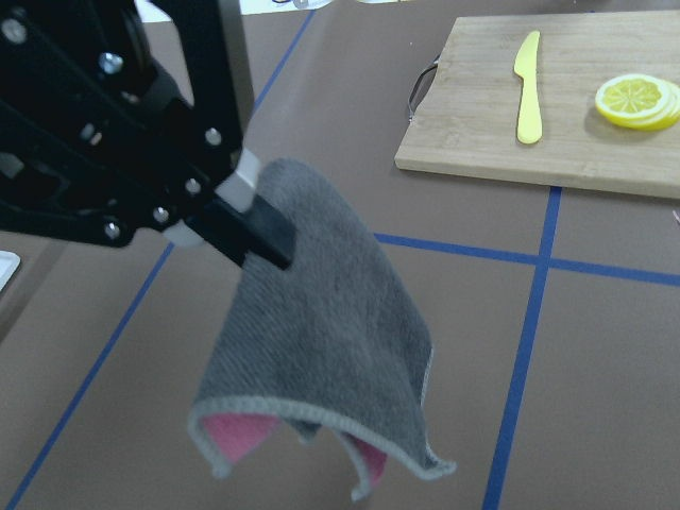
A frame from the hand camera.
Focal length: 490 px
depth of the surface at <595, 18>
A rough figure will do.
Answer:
I'd estimate 21 in.
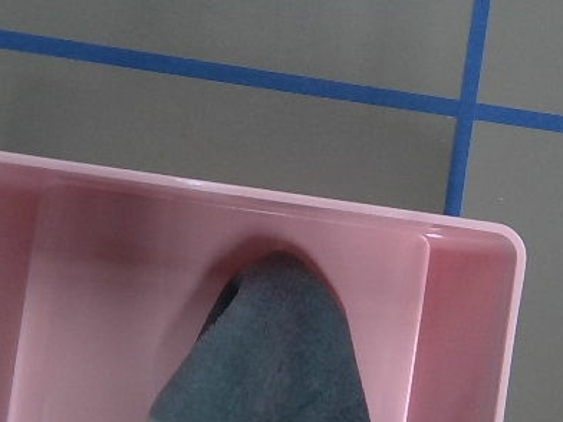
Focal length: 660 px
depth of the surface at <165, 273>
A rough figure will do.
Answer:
I'd estimate 15 in.
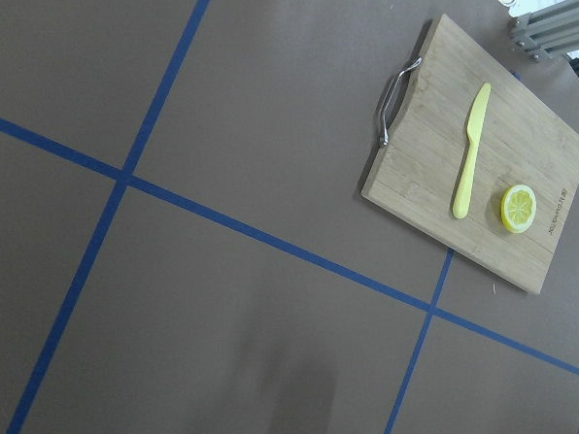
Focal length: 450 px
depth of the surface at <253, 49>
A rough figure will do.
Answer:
I'd estimate 18 in.
